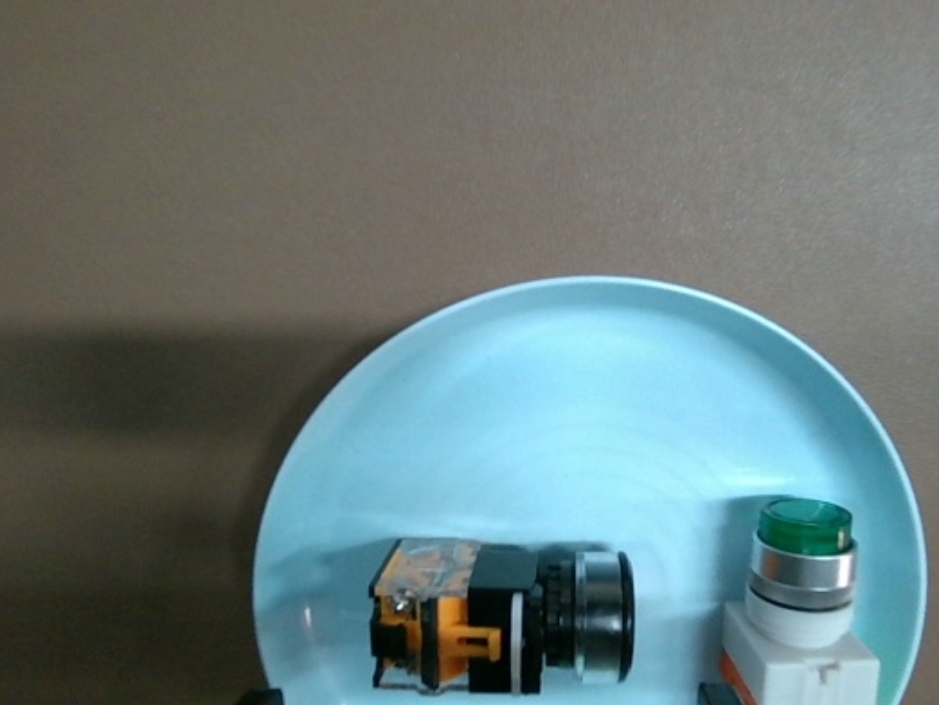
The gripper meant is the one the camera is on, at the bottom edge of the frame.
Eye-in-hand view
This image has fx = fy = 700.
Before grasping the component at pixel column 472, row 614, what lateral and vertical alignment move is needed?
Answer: 0.007 meters to the left, then 0.017 meters up
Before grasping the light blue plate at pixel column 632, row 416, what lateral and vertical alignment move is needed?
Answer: 0.036 meters to the right, then 0.065 meters up
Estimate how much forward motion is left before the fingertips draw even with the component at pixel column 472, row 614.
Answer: 0.010 meters
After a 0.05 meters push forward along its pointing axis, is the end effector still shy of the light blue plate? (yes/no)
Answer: no
